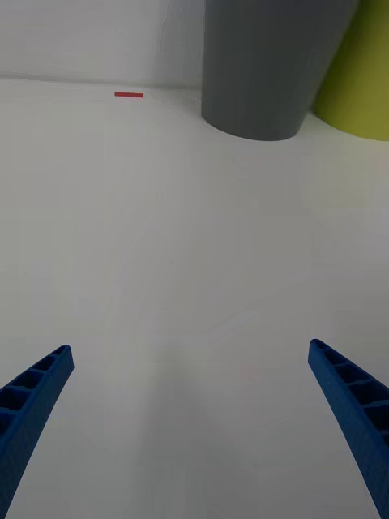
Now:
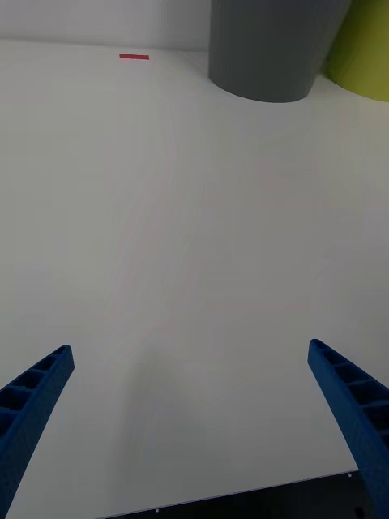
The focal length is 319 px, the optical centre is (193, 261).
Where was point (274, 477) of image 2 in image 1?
out of view
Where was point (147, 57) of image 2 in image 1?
[141, 95]
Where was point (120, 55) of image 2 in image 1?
[115, 93]
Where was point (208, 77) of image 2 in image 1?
[201, 115]
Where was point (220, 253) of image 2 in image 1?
[213, 300]
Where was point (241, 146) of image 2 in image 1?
[234, 185]
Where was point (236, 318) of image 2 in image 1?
[230, 373]
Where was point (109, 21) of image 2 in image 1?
[104, 61]
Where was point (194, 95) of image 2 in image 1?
[186, 133]
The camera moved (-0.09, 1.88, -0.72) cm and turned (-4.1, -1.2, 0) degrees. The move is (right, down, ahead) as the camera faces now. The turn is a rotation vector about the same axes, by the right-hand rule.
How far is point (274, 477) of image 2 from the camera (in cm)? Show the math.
In image 1: out of view, so can't triangulate
Depth by eye: about 16.0 cm
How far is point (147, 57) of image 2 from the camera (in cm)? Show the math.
In image 1: (141, 95)
Lens distortion: small
Without the rotation = (141, 95) rotated by (4.1, 1.2, 0) degrees = (146, 65)
Shift in y = 65 - 57 = 8 px, too small to triangulate
Depth by eye: about 49.8 cm
